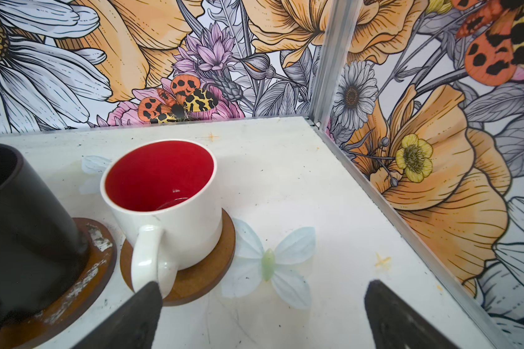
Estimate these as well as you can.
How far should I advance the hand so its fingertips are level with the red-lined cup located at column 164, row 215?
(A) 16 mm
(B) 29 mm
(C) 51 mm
(C) 51 mm
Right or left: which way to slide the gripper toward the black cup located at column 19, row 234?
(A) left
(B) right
(A) left
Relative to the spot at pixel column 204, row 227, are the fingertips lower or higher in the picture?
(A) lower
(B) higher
(A) lower
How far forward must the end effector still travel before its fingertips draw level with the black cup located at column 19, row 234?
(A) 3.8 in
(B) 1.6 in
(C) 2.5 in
(B) 1.6 in
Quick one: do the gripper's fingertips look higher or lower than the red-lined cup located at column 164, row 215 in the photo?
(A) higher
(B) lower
(B) lower
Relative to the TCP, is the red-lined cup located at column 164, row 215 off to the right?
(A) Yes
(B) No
(B) No
